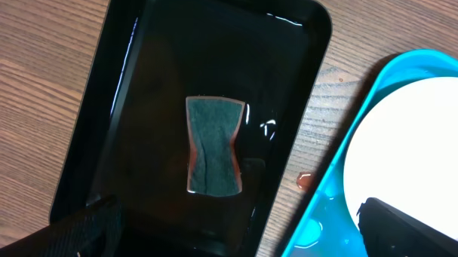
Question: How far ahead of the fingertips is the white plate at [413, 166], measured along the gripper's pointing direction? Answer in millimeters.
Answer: 134 mm

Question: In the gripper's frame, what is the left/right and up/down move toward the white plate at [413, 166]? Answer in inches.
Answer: right: 6.9 in, down: 3.1 in

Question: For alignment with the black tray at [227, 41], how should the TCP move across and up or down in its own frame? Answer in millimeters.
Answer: left: 15 mm, up: 36 mm

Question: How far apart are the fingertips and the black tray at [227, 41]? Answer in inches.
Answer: 7.4 in

